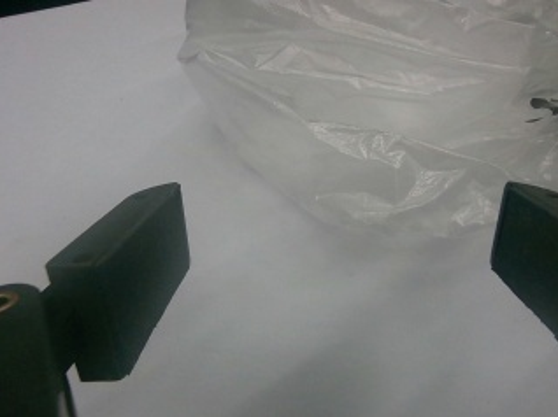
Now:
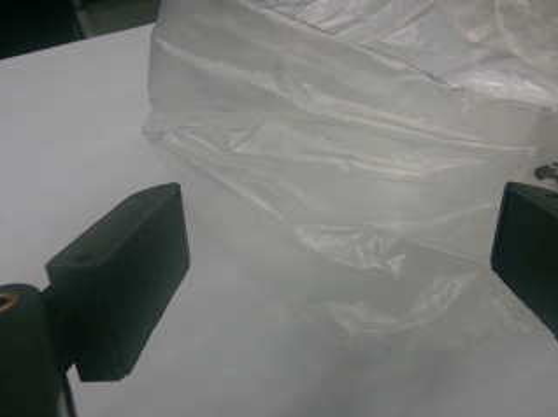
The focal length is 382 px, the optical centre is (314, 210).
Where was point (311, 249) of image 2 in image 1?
[323, 143]
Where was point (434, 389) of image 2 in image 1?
[424, 283]
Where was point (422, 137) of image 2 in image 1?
[427, 57]
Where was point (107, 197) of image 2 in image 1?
[142, 124]
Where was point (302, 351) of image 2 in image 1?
[311, 248]
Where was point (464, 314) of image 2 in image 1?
[452, 204]
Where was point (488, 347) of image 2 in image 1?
[477, 255]
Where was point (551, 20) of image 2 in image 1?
out of view
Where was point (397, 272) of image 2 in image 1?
[396, 165]
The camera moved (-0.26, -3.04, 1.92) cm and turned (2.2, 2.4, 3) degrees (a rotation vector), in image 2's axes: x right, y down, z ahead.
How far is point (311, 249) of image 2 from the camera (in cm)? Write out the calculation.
Match in image 1: (323, 143)
Lens distortion: small
Corrected for the turn = (323, 143) rotated by (-2.2, -2.4, -3) degrees = (304, 158)
Shift in y = 158 - 249 = -91 px
Pixels from centre = 158 - 210 = -52 px
Depth = (focal length · move down - pixels from centre · move ahead) / shift = (382 · (-3.04) - (-52) · 1.92) / (-91) = (-1161.28 - (-99.84)) / (-91) = -1061.44 / (-91) = 11.7 cm
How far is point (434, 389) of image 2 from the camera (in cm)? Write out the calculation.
Match in image 1: (424, 283)
Lens distortion: small
Corrected for the turn = (424, 283) rotated by (-2.2, -2.4, -3) degrees = (412, 292)
Shift in y = 292 - 389 = -97 px
Pixels from centre = 292 - 210 = 82 px
Depth = (focal length · move down - pixels from centre · move ahead) / shift = (382 · (-3.04) - 82 · 1.92) / (-97) = (-1161.28 - 157.44) / (-97) = -1318.72 / (-97) = 13.6 cm
